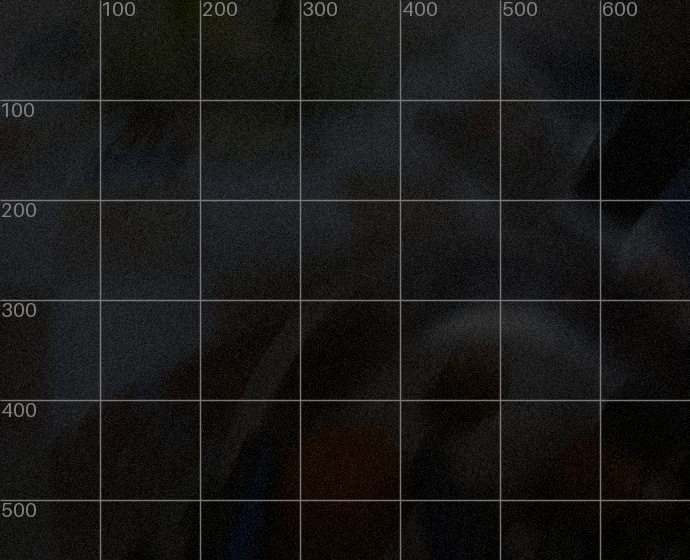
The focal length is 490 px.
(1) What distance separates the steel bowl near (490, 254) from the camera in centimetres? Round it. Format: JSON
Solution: {"answer_cm": 19}
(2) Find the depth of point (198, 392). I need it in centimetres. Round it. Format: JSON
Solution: {"answer_cm": 16}
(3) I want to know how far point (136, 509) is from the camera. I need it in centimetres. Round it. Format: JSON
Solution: {"answer_cm": 13}
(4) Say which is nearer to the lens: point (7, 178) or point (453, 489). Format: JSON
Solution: {"answer": "point (453, 489)"}
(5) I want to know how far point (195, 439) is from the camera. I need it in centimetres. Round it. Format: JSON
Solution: {"answer_cm": 15}
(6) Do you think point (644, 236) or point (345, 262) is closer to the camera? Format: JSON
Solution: {"answer": "point (345, 262)"}
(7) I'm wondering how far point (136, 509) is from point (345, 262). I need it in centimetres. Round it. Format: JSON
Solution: {"answer_cm": 13}
